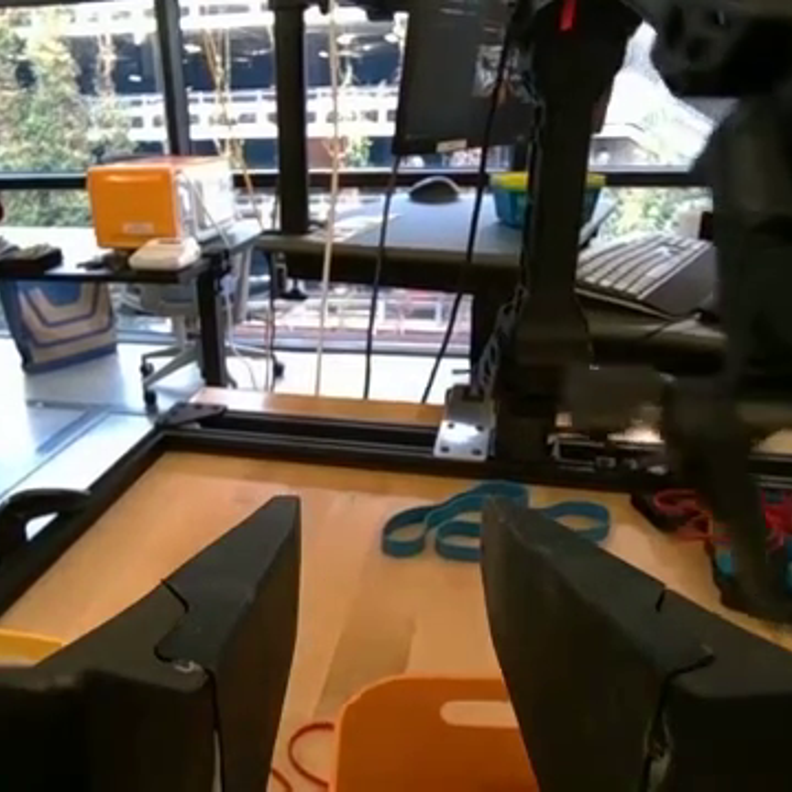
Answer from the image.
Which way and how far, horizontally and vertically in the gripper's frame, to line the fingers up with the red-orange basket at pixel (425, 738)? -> right: 3.3 cm, then down: 20.6 cm
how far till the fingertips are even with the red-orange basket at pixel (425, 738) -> 16.4 cm
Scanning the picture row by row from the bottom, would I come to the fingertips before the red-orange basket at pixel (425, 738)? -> no
